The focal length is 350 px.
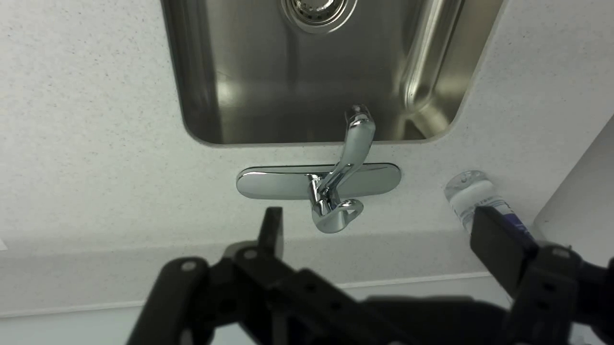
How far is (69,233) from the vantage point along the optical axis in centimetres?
55.3

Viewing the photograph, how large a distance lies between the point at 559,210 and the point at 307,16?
23.02 inches

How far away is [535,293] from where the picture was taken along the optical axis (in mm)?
89

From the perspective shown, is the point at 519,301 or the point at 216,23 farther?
the point at 216,23

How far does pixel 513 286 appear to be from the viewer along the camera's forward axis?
12.9 cm

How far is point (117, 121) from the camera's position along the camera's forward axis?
1.431ft

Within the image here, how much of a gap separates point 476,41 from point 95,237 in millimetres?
636

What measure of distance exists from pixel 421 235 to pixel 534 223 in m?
0.242

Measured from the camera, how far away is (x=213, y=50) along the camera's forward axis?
1.776ft

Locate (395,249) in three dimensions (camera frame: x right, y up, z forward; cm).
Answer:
(15.6, -13.8, 63.1)

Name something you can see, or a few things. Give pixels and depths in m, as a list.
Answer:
- tap [356,144]: 0.323 m

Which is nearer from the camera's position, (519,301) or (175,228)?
(519,301)

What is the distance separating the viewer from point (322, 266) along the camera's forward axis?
592mm

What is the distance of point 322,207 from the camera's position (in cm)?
48.0

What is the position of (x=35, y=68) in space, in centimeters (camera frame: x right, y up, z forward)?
(-29.5, 11.3, 38.2)

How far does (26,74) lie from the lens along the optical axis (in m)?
0.383

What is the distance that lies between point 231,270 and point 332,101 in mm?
532

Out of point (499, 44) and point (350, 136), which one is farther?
point (499, 44)
